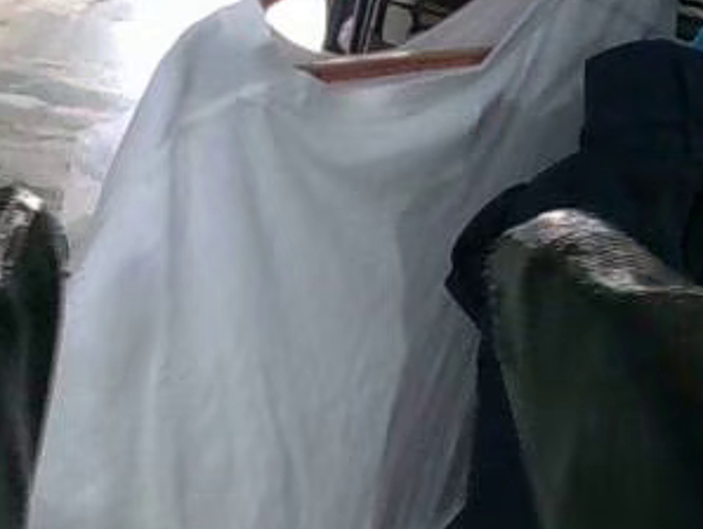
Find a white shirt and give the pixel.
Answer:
[270, 327]

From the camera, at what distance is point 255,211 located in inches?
16.79

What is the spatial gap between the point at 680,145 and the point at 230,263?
0.663 feet

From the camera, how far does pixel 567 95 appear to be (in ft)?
1.590

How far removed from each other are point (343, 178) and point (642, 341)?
1.194 feet

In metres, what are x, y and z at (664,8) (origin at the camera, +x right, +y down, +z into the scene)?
(0.156, -0.131, 0.514)

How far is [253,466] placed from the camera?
0.470 metres

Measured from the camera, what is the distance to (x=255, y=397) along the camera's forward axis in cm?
45.8

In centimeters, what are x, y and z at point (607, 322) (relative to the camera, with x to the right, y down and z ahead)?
(2.0, 0.5, 8.1)

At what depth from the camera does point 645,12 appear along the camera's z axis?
50.3 cm

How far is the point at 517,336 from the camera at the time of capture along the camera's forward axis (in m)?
0.097

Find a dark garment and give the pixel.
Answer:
(600, 206)

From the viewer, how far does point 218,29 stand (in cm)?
40.1

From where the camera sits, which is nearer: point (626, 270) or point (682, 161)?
point (626, 270)

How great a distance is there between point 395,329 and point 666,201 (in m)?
0.133

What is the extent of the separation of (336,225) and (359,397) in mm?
90

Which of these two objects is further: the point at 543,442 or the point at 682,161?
the point at 682,161

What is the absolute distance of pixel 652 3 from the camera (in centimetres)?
50.6
